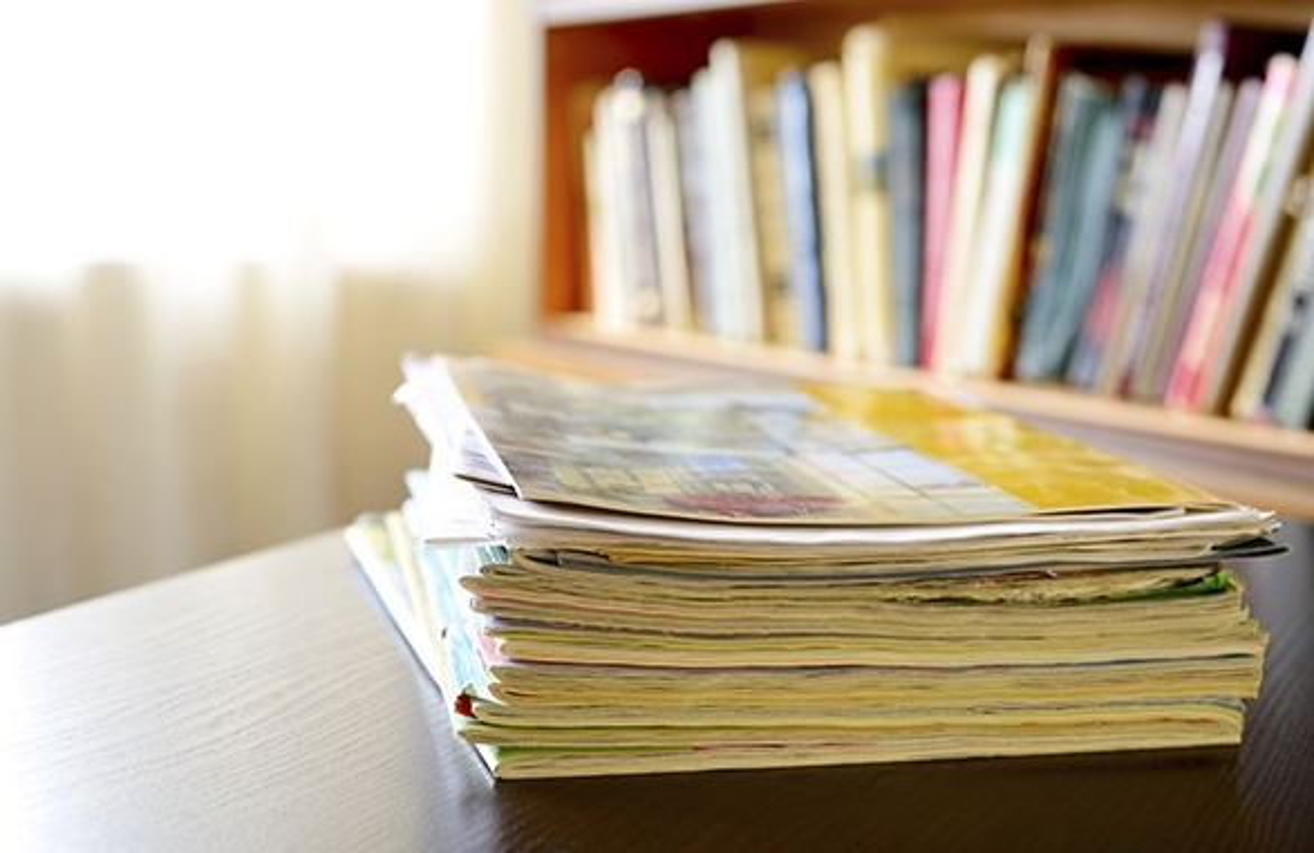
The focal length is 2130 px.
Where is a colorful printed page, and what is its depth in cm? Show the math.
Pixel: (775, 453)
Edges: (419, 419), (1212, 500)
Size in the image = sqrt((1212 - 419)**2 + (500 - 419)**2) = 797 px
Physical size ~ 29.4 cm
Distance = focal length * physical size / size in the image = 2130 * 29.4 / 797 = 78.6 cm
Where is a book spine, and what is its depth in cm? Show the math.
Pixel: (1227, 247)
Edges: (1178, 408), (1286, 54)
Size in the image = sqrt((1286 - 1178)**2 + (408 - 54)**2) = 370 px
Physical size ~ 20.7 cm
Distance = focal length * physical size / size in the image = 2130 * 20.7 / 370 = 119.2 cm
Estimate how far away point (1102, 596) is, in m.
0.72
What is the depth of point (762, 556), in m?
0.69
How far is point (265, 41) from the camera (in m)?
1.43
